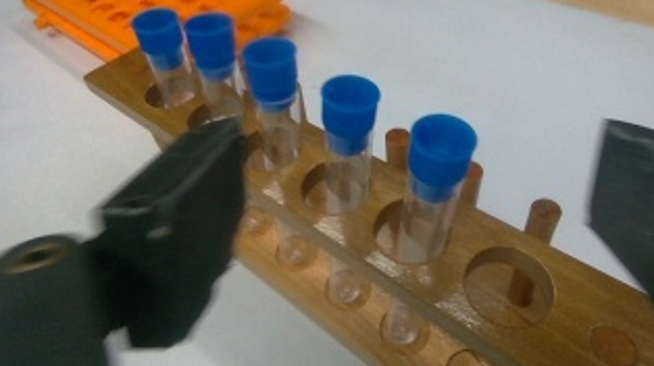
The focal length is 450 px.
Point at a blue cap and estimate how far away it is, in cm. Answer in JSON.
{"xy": [348, 92], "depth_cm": 12.8}
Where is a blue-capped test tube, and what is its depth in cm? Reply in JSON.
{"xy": [442, 134], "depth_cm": 11.5}
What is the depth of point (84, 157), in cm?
28.5
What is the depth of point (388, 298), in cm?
19.1
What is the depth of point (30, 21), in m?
0.42
